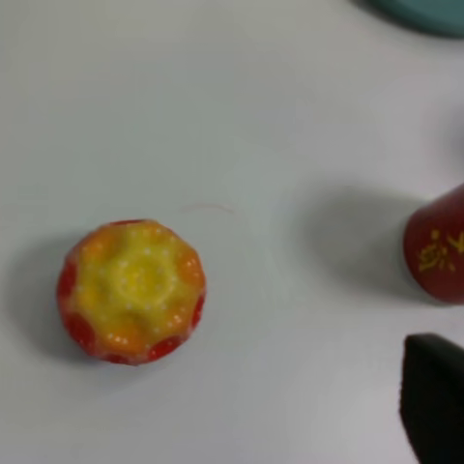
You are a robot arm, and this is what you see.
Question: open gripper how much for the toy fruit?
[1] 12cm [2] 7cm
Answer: 2

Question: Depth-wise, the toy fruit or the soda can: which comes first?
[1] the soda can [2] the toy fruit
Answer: 2

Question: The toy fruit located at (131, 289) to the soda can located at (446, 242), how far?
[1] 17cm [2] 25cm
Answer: 1

